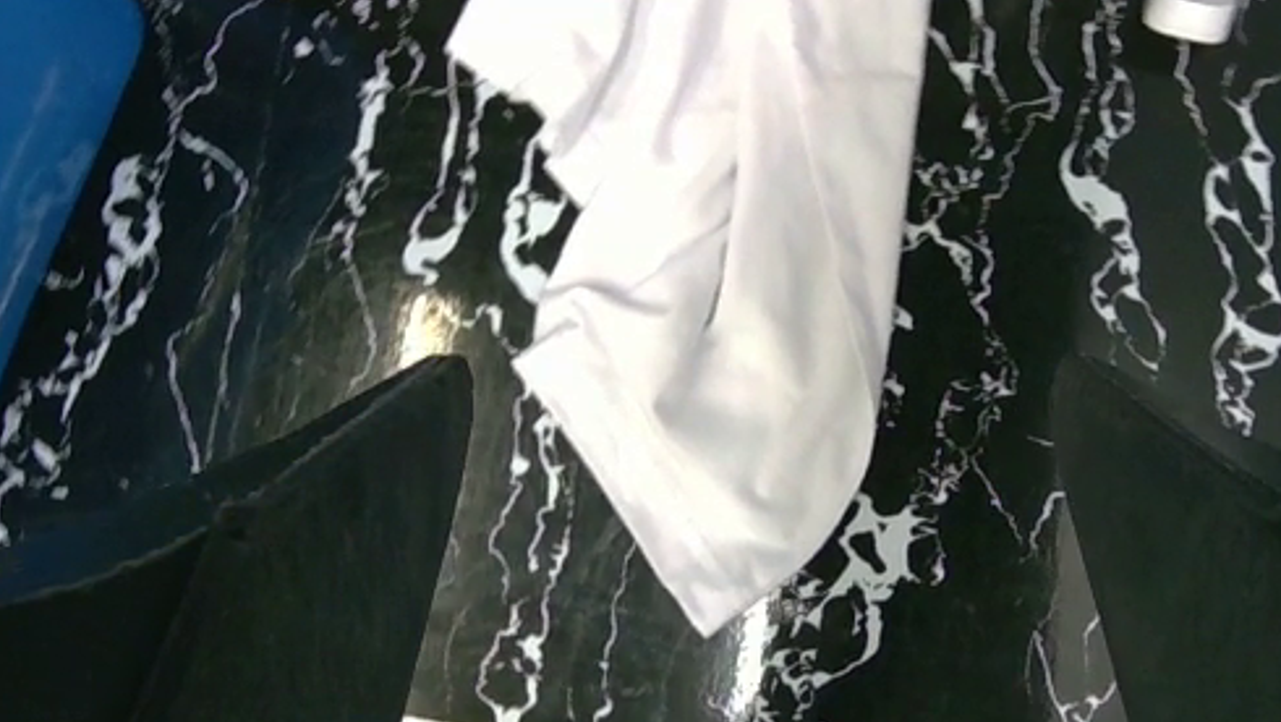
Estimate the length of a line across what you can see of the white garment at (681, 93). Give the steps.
Real size ≈ 17.8 cm
Edge pixels: (456, 58), (913, 130)
Size in pixels = √((913 - 456)² + (130 - 58)²) = 463 px
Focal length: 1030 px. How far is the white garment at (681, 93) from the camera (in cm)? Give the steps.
Distance = focal length × real size / size in pixels = 1030 × 17.8 / 463 = 39.6 cm
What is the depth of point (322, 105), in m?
0.42
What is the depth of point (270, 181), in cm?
41.5
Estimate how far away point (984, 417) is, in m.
0.39
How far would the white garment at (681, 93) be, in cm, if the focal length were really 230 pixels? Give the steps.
Distance = focal length × real size / size in pixels = 230 × 17.8 / 463 = 8.8 cm
